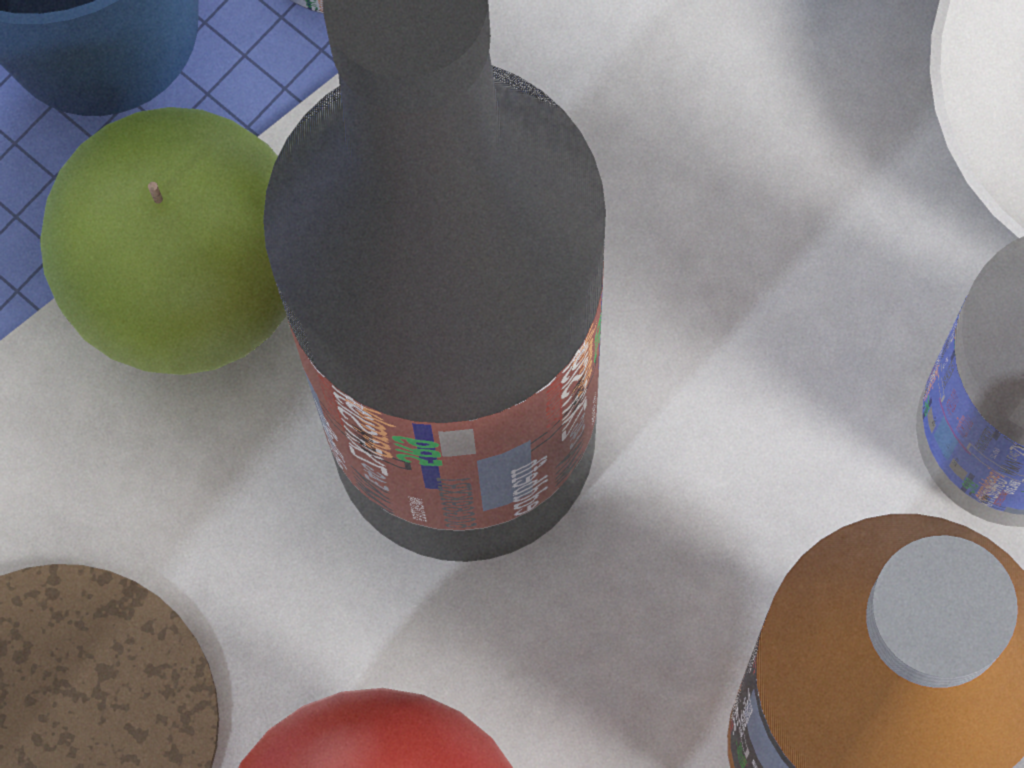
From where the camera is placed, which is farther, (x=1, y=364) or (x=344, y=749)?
(x=1, y=364)

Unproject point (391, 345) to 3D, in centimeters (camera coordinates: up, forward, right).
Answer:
(0.8, 57.7, -2.6)

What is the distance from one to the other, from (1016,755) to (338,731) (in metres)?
0.175

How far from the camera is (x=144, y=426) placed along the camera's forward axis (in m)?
0.776

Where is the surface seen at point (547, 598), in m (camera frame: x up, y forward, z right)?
(-0.061, 0.760, 0.010)

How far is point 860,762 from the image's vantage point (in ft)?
1.968

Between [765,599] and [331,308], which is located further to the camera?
[765,599]

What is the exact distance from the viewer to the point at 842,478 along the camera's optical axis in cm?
76.8

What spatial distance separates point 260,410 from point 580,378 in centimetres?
15.6

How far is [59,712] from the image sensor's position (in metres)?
0.749

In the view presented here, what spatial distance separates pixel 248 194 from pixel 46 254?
60 millimetres

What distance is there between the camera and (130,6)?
0.719 metres

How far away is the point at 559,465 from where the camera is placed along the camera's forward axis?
70.4 cm

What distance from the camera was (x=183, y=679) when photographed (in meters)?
0.751

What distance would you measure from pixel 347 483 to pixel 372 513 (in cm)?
1.1

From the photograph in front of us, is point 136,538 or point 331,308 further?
point 136,538

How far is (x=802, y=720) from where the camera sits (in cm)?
60.5

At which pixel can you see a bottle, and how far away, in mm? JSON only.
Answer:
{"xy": [888, 654], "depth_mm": 561}
